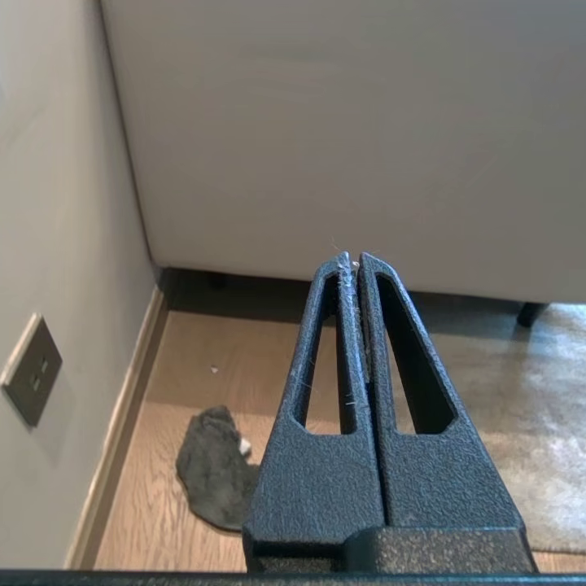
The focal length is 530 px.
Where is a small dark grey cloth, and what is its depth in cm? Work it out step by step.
Pixel: (216, 473)
Endpoints: (186, 489), (244, 459)
Size in pixels = sqrt((244 - 186)**2 + (489 - 459)**2) = 65 px
True size ~ 9.8 cm
Depth = focal length * true size / size in pixels = 530 * 9.8 / 65 = 79.9 cm
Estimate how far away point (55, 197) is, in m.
0.556
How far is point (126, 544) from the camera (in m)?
0.773
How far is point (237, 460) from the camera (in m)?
0.831
